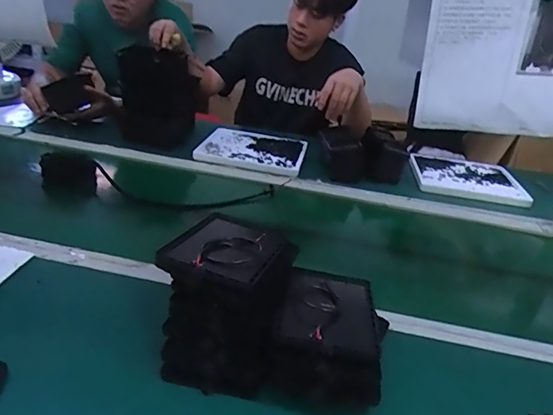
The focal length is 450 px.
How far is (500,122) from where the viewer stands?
572 mm

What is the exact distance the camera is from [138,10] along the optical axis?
1608 millimetres

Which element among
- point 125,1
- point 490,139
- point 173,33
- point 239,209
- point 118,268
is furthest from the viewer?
point 490,139

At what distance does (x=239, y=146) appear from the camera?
4.223 feet

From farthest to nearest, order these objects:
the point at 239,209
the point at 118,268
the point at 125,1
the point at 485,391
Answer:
the point at 125,1, the point at 239,209, the point at 118,268, the point at 485,391

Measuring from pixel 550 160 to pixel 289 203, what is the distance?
88.2 centimetres

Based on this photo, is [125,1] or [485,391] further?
[125,1]

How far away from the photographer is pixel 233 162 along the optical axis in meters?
1.191

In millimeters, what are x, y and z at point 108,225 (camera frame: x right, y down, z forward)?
(-424, 45, 1132)

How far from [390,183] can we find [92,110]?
0.933 metres

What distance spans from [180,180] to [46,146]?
0.388m

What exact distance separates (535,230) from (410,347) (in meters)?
0.635

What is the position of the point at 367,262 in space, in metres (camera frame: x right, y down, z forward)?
(0.358, 0.218, 1.767)

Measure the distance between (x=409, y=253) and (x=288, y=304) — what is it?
135.4cm

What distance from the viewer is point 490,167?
1.401m

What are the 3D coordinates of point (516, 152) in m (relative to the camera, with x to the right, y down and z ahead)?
(0.780, -0.178, 1.463)

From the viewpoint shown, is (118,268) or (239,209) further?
(239,209)

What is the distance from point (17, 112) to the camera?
1450 millimetres

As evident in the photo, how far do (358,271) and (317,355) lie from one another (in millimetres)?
1330

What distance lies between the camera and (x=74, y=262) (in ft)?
2.404

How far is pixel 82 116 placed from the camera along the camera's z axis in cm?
135.7

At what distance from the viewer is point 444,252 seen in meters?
1.846

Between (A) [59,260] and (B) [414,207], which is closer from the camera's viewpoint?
(A) [59,260]
